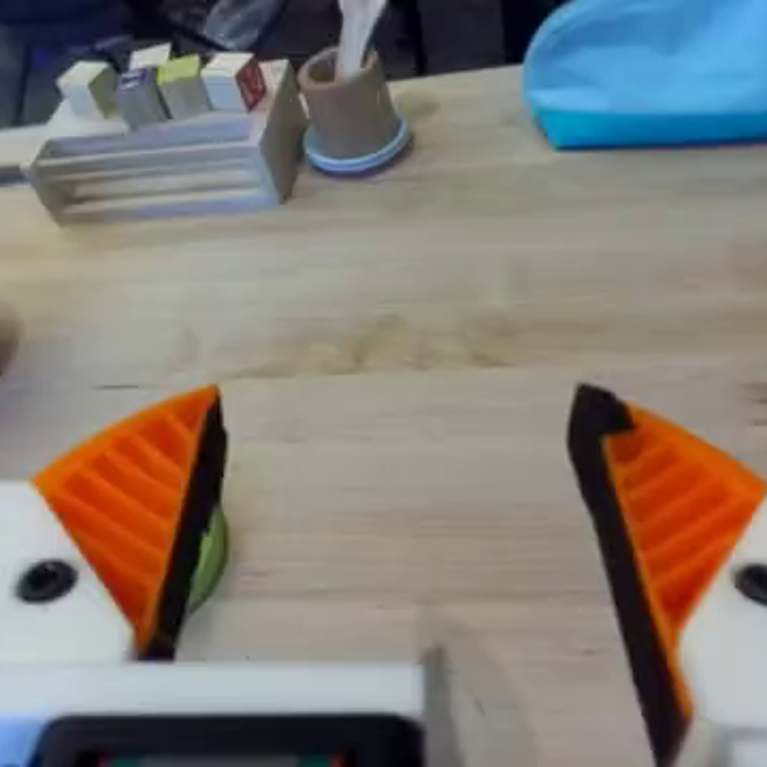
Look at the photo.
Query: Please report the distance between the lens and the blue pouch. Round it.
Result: 50 cm
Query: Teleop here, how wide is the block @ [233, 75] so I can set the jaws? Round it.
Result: 4 cm
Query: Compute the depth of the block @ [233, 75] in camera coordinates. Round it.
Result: 53 cm
